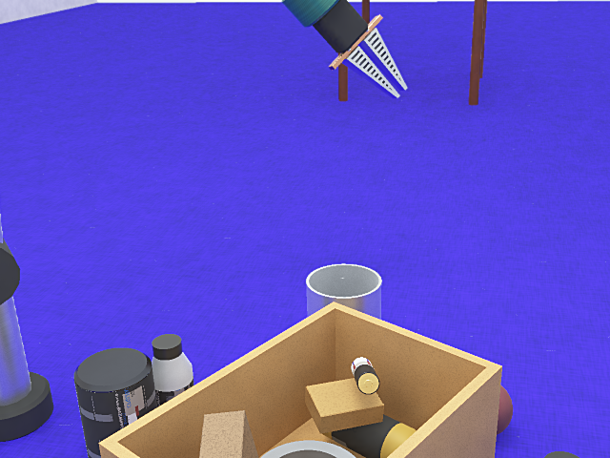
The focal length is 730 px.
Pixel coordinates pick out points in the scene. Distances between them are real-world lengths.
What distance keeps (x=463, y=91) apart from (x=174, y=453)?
183.4cm

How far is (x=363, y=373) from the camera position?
674mm

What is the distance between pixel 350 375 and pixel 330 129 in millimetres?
1177

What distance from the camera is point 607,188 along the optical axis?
1438 mm

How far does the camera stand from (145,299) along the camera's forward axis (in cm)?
107.1

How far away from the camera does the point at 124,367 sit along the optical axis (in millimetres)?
709

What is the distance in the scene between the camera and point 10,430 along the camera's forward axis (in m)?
0.776

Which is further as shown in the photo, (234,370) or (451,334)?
(451,334)

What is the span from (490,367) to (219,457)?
10.29 inches

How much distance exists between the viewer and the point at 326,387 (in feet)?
2.389

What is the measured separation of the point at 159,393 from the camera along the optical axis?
2.455 ft

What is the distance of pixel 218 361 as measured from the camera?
3.000 ft

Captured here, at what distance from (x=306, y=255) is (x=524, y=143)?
0.785m

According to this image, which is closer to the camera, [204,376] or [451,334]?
[204,376]

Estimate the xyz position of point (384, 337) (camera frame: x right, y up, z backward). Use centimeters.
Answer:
(8.1, -11.0, -74.9)

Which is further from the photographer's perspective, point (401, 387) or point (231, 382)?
point (401, 387)

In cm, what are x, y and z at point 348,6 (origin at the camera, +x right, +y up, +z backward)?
(5.3, 27.2, -89.8)
